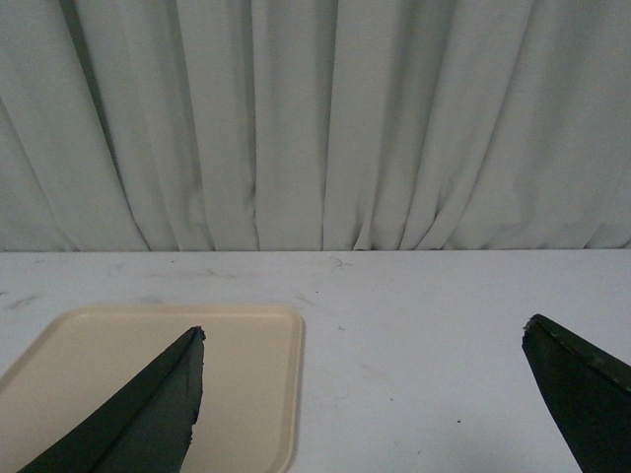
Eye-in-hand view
How would the gripper need to translate, in its own coordinates, for its tips to touch the plate at (238, 374) in meters?

0.091 m left / 0.259 m down / 0.210 m forward.

